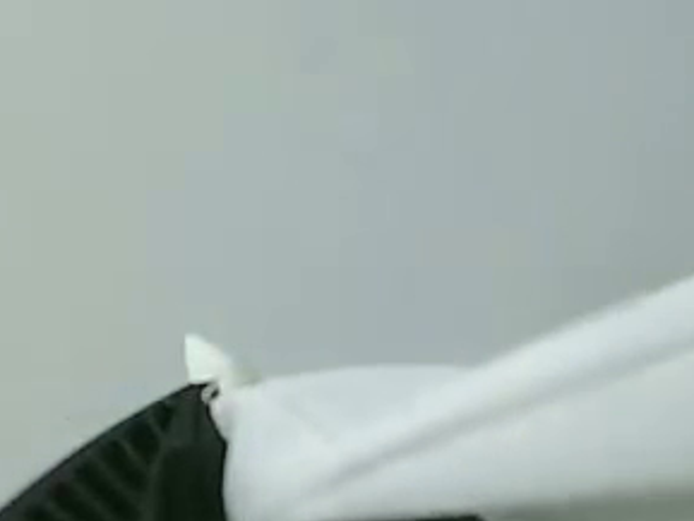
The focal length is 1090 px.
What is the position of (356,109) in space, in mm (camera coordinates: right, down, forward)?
(5, -81, 581)

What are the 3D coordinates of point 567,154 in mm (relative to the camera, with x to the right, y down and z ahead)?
(120, -57, 601)

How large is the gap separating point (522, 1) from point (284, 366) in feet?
0.843

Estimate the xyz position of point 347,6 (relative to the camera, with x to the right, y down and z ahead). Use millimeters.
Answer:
(0, -130, 556)

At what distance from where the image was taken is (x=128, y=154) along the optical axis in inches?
23.09

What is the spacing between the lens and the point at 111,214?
0.601 m

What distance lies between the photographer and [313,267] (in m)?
0.626

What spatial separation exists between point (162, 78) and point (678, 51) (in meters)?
0.268

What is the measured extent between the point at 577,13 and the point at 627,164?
9.3cm

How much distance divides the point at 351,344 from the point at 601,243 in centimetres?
15.7

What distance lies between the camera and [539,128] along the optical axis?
1.938ft

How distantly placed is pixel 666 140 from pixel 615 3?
8.5cm

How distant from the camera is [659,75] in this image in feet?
1.905

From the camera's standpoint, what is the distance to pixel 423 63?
0.570 m

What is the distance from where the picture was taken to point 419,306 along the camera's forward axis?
646 millimetres

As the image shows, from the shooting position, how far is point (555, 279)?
25.32 inches

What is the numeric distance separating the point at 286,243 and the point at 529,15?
0.593 ft

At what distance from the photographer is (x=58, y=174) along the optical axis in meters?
0.590
